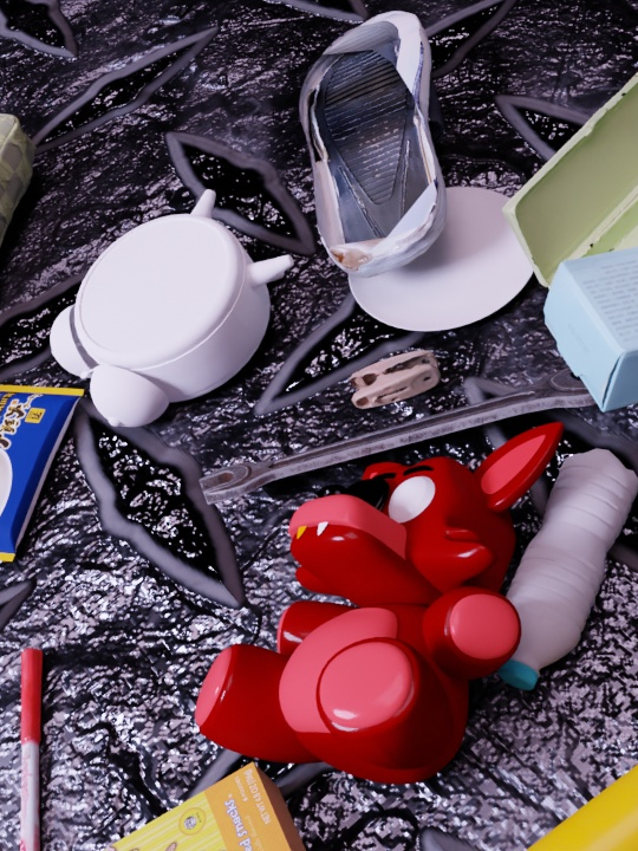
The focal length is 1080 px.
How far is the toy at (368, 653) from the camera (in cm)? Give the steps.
Endpoints: (550, 423), (358, 778)
True size ≈ 20.7 cm
Size in pixels = √((550 − 358)² + (778 − 423)²) = 404 px
Distance = focal length × true size ÷ size in pixels = 1080 × 20.7 ÷ 404 = 55.3 cm
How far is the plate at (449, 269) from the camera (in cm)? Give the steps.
Endpoints: (371, 317), (506, 197)
True size ≈ 12.6 cm
Size in pixels = √((506 − 371)² + (317 − 197)²) = 181 px
Distance = focal length × true size ÷ size in pixels = 1080 × 12.6 ÷ 181 = 75.2 cm
